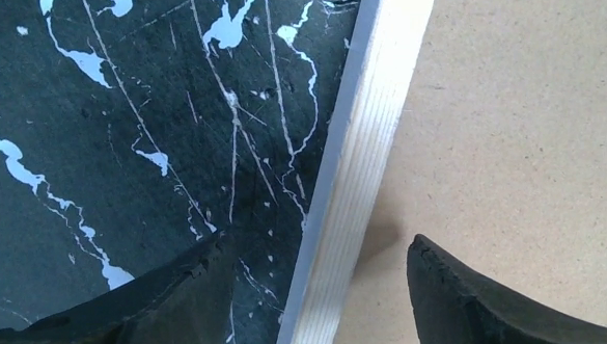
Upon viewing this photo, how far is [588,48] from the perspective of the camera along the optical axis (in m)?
0.143

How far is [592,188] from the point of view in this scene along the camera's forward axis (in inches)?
6.32

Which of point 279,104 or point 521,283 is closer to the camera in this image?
point 279,104

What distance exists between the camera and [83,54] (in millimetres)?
134

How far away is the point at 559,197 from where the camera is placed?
16.0 centimetres

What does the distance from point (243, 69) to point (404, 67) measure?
4.9 cm

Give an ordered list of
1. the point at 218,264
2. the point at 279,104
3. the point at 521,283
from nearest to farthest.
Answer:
the point at 218,264
the point at 279,104
the point at 521,283

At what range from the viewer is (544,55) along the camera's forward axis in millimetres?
142

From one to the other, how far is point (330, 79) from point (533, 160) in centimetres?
7.7

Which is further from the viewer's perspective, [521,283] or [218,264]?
[521,283]

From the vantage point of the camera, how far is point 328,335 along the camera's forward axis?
0.541 feet

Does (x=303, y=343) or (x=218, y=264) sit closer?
(x=218, y=264)

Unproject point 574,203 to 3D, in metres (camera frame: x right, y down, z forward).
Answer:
(0.102, 0.012, 0.162)

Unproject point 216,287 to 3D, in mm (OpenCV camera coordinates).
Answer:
(-23, 31, 120)

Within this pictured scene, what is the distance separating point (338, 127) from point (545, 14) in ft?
0.242

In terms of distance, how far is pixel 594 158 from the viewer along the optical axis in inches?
6.15

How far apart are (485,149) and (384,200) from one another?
38 millimetres

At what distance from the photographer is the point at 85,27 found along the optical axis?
0.132 m

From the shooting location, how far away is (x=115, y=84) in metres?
0.138

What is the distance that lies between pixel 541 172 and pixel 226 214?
0.368 ft

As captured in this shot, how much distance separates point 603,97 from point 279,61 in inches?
4.38

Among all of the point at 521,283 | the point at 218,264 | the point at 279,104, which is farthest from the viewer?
the point at 521,283

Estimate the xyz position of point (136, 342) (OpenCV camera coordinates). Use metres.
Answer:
(-0.026, 0.027, 0.071)
